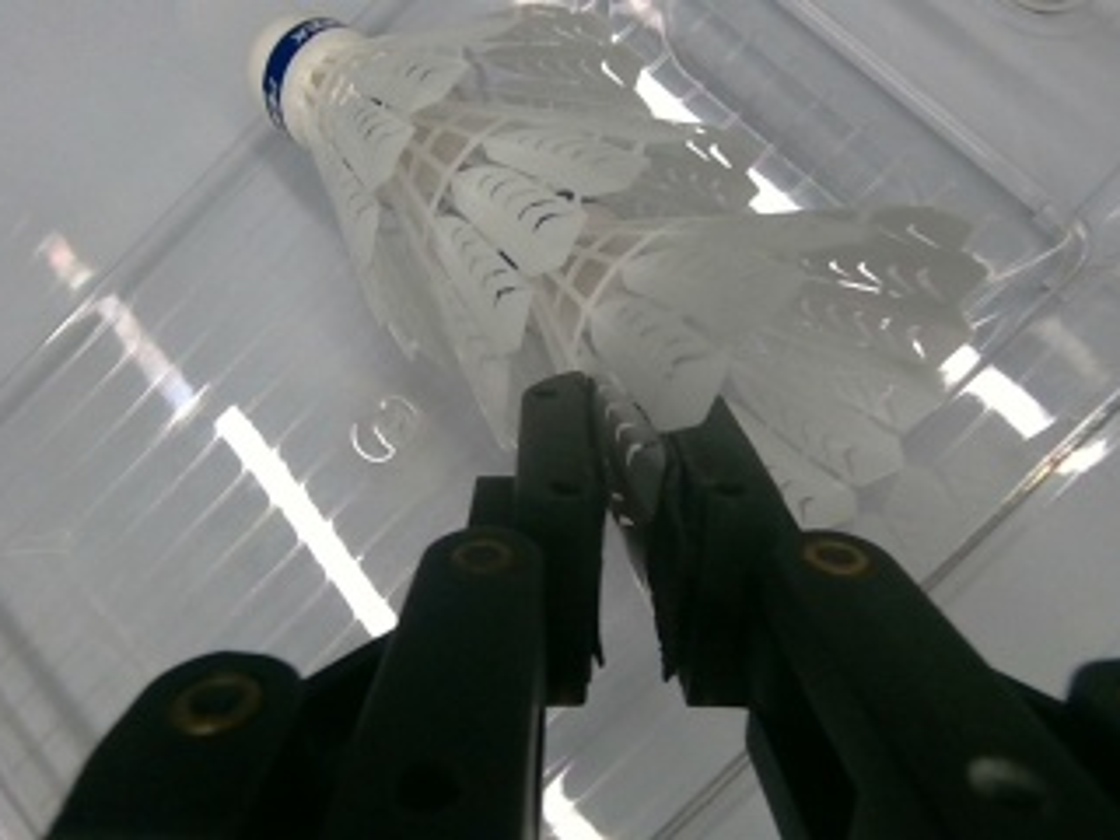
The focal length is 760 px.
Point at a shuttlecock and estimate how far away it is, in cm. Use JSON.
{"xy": [558, 243], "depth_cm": 10.8}
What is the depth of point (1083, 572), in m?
0.143
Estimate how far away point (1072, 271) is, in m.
0.150
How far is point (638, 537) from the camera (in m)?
0.092
